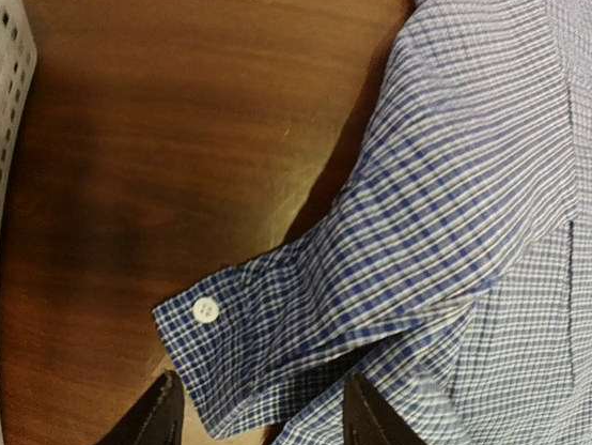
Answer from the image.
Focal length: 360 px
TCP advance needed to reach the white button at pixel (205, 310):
66mm
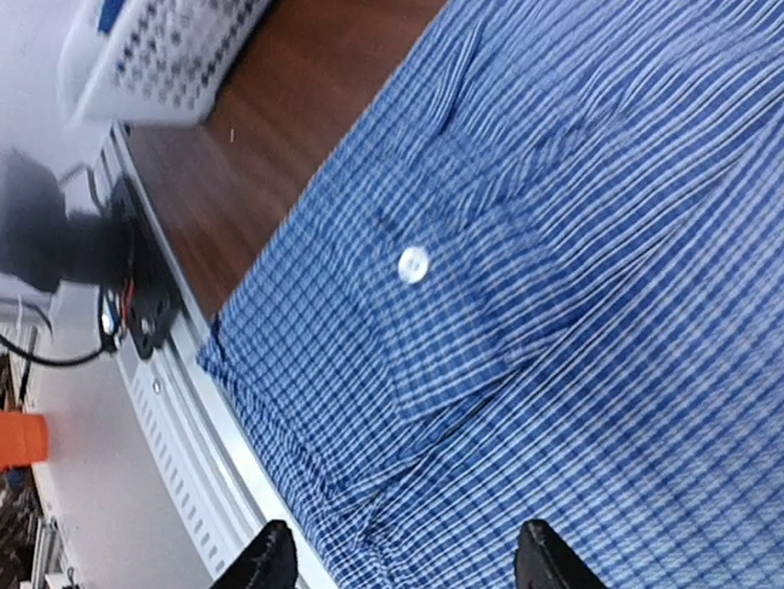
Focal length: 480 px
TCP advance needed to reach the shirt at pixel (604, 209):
88mm
